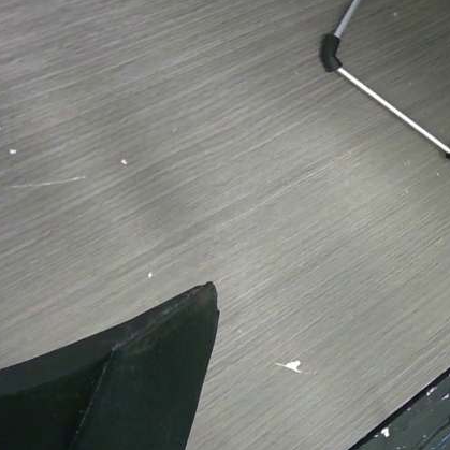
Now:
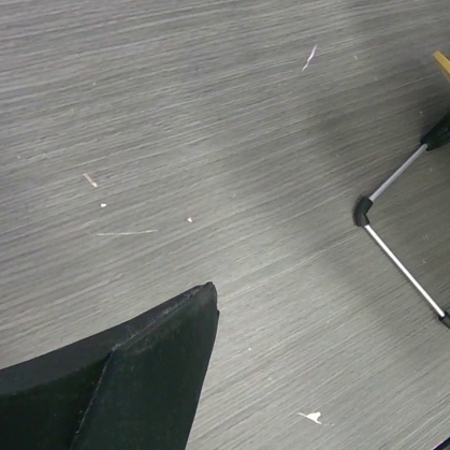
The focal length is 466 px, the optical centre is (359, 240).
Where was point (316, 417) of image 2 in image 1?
[295, 366]
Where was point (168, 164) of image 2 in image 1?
[87, 97]
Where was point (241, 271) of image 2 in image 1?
[193, 216]
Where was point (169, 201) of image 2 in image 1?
[94, 141]
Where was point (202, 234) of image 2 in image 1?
[141, 178]
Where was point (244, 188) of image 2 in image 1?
[186, 119]
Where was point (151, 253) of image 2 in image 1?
[83, 204]
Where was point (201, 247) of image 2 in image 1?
[142, 193]
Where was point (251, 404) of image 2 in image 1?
[222, 359]
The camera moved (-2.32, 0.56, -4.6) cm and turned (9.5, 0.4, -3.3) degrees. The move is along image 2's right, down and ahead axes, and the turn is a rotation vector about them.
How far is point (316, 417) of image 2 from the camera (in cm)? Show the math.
Same point in image 1: (295, 366)
Lens distortion: small
With the camera's turn undone = (295, 366) rotated by (-9.5, -0.4, 3.3) degrees = (278, 449)
Shift in x = 278 − 316 = -38 px
Pixels from centre = 278 − 359 = -81 px
Depth = (focal length × move right − pixels from centre × move ahead) / shift = (466 × (-2.32) − (-81) × (-4.6)) / (-38) = (-1081.12 − 372.6) / (-38) = -1453.72 / (-38) = 38.3 cm
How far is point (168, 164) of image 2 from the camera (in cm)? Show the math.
Same point in image 1: (87, 97)
Lens distortion: small
With the camera's turn undone = (87, 97) rotated by (-9.5, -0.4, 3.3) degrees = (99, 163)
Shift in x = 99 − 168 = -69 px
Pixels from centre = 99 − 359 = -260 px
Depth = (focal length × move right − pixels from centre × move ahead) / shift = (466 × (-2.32) − (-260) × (-4.6)) / (-69) = (-1081.12 − 1196) / (-69) = -2277.12 / (-69) = 33.0 cm
